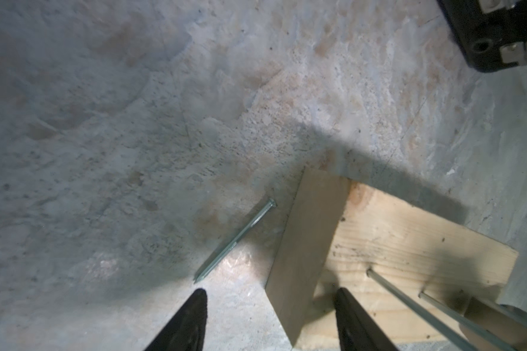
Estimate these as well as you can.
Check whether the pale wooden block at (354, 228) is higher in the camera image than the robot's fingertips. yes
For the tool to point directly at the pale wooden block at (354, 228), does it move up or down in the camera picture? up
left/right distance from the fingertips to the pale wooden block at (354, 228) right: 3.8 centimeters
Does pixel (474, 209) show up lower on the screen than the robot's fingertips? no
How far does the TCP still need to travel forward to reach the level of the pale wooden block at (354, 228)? 1.0 centimeters
